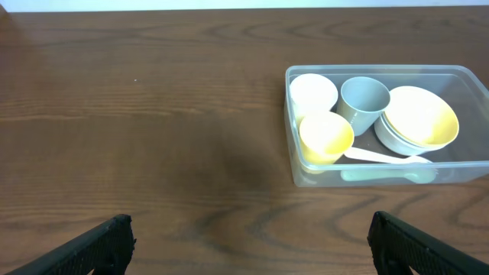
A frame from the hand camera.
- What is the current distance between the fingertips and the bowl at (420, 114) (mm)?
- 450 mm
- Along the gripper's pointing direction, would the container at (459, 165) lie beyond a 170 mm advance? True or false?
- True
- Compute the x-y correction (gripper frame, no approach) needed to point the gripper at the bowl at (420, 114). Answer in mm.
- Right by 299 mm and down by 78 mm
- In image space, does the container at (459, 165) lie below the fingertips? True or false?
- False
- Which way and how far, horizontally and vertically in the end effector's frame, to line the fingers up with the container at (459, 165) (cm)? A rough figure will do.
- Right by 30 cm and down by 11 cm
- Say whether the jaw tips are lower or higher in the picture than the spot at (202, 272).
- Higher
